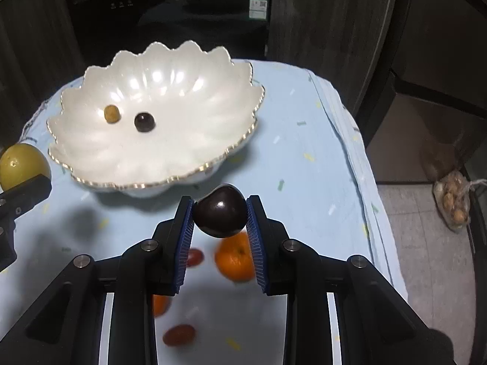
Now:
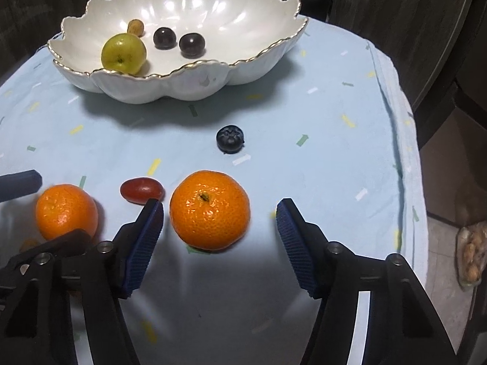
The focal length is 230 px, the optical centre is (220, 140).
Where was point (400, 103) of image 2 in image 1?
[346, 123]
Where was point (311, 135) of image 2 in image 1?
[286, 178]
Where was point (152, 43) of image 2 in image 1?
[134, 128]
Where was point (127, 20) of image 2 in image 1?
[102, 107]
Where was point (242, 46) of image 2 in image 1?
[210, 113]
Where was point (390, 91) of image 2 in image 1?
[336, 116]
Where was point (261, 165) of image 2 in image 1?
hidden
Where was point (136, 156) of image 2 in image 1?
hidden
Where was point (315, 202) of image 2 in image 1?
[303, 225]
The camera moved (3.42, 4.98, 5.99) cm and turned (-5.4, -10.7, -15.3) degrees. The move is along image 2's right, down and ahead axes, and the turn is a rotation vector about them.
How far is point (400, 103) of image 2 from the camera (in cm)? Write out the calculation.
Same point in image 1: (346, 123)
Lens distortion: too large to triangulate
Depth by eye ≈ 20.9 cm
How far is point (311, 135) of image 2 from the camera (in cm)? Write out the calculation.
Same point in image 1: (286, 178)
Lens distortion: too large to triangulate
Depth by eye ≈ 18.2 cm
